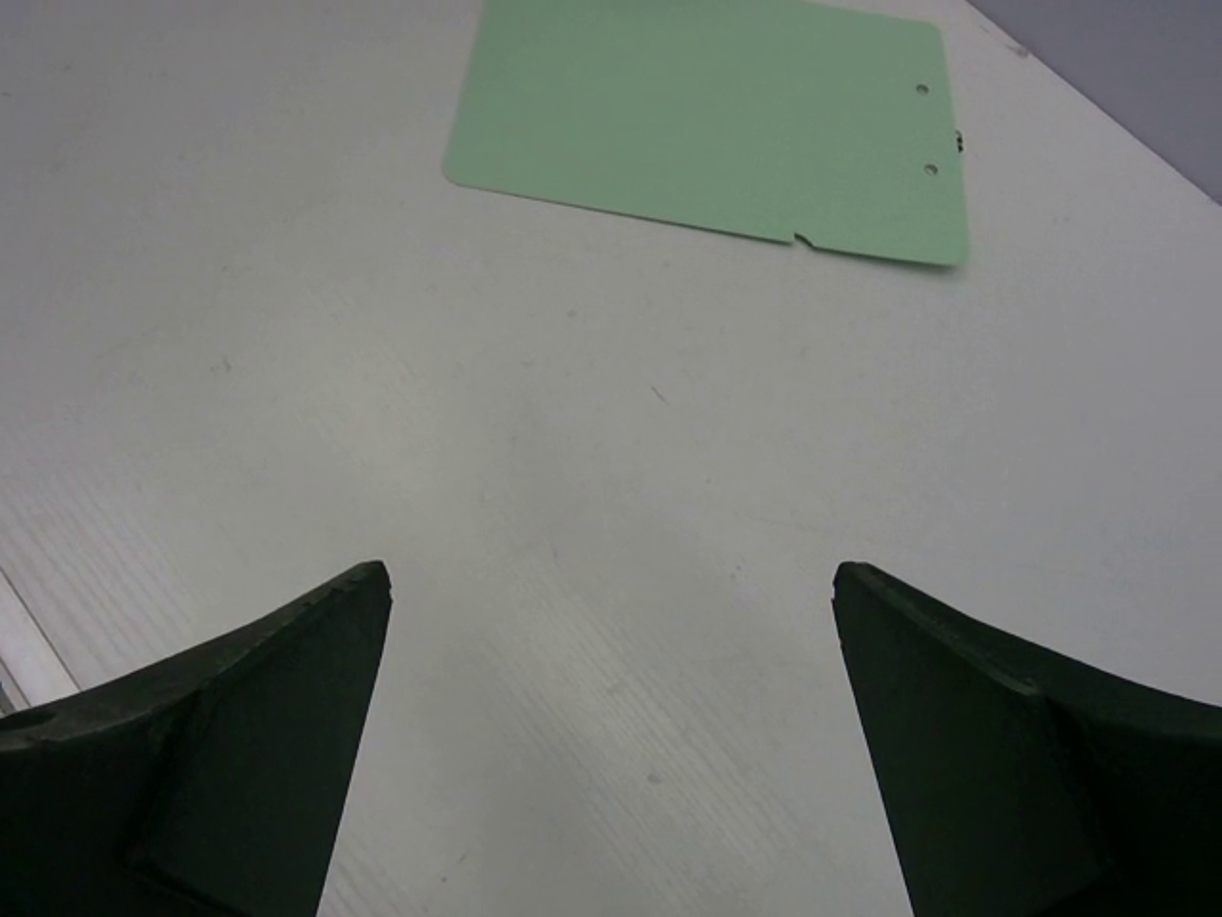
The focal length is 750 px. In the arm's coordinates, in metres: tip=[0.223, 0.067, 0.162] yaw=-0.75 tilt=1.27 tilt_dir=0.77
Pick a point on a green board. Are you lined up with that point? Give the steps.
Green board: at (766, 119)
Where the gripper would land if lowered straight down: (548, 696)
Gap right in the image: about 0.126 m
Gap up in the image: about 0.350 m
Image right, in the arm's axes = (cos(yaw), sin(yaw)) = (cos(-0.75), sin(-0.75)) = (0.732, -0.682)
Image up, in the arm's axes = (-sin(yaw), cos(yaw)) = (0.682, 0.732)
Move = gap right * image right + gap up * image up = 0.126 * (0.732, -0.682) + 0.350 * (0.682, 0.732) = (0.331, 0.170) m
Target = tip + move = (0.223, 0.067) + (0.331, 0.170) = (0.554, 0.237) m
Length of the move = sqrt(0.331^2 + 0.170^2) = 0.372 m
Lined up (within 0.02 m)? 0.372 >= 0.02, so no
